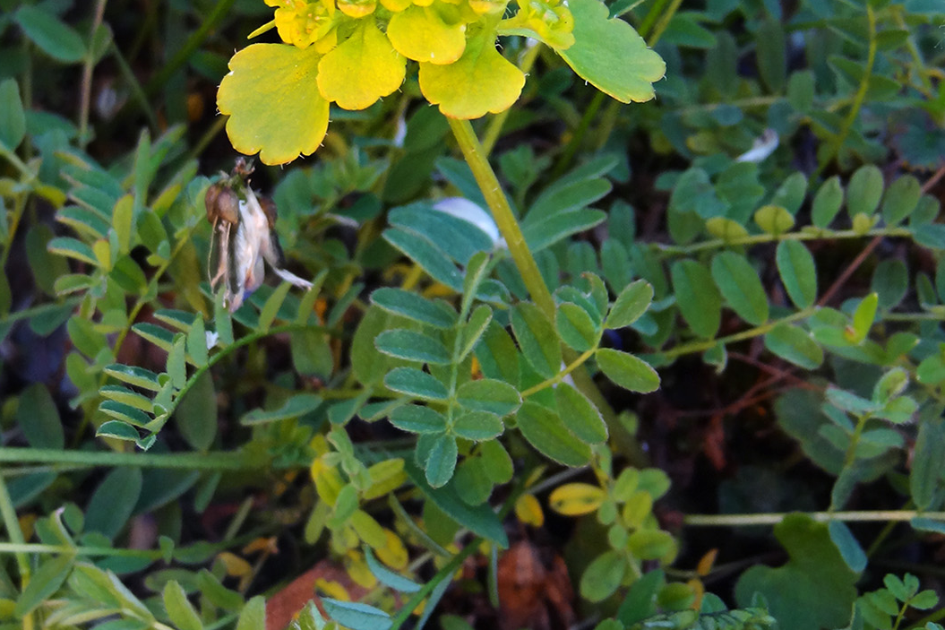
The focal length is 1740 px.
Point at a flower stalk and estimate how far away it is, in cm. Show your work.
Pixel: (536, 277)
Edges: (453, 120), (640, 466)
Apparent size = √((640 - 453)² + (466 - 120)²) = 393 px
True size ≈ 3.5 cm
Distance = focal length · true size / apparent size = 1740 · 3.5 / 393 = 15.5 cm
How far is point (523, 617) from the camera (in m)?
0.181
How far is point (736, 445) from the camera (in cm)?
19.2
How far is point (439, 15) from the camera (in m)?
0.133
